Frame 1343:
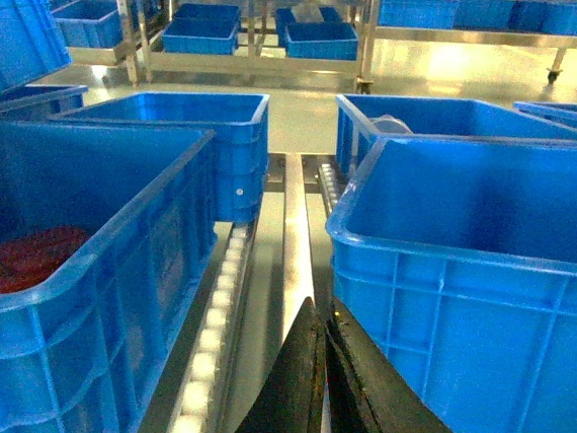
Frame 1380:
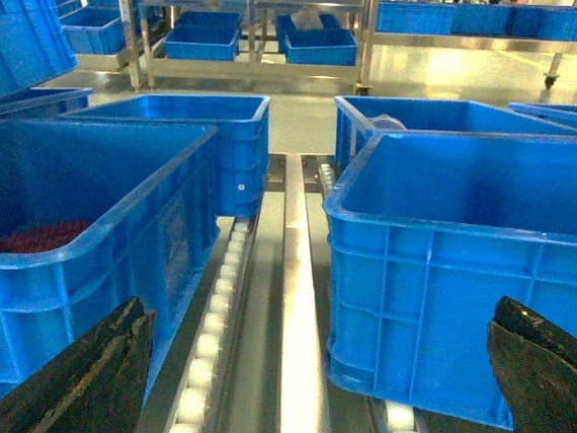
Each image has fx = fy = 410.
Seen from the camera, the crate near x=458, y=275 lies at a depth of 268 mm.
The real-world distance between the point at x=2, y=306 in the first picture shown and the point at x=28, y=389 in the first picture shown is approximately 52 mm.
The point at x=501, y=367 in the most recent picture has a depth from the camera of 98 mm.
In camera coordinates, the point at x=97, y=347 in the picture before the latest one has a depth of 242 mm.
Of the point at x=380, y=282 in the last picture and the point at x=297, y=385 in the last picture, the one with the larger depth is the point at x=297, y=385 in the last picture.
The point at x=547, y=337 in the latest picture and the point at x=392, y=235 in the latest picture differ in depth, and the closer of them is the point at x=547, y=337 in the latest picture.
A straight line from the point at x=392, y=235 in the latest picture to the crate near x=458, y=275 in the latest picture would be 51 mm long.
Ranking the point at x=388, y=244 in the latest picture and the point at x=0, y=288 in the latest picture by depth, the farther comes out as the point at x=388, y=244 in the latest picture.
